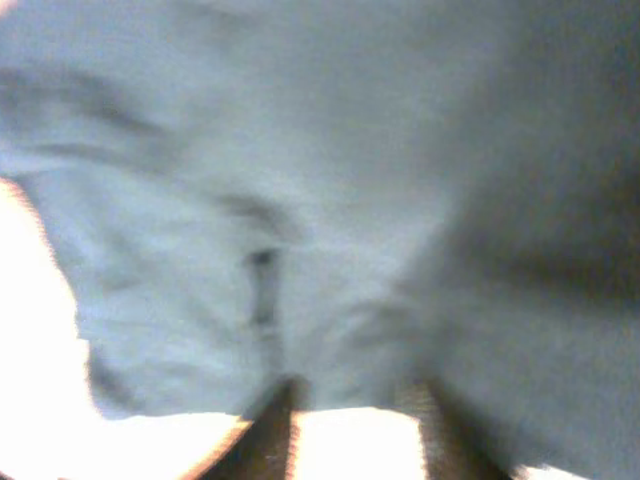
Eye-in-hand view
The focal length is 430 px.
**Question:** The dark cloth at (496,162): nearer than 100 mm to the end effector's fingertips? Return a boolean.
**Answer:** true

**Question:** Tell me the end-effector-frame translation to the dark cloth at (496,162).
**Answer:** right: 43 mm, then up: 38 mm, then forward: 57 mm

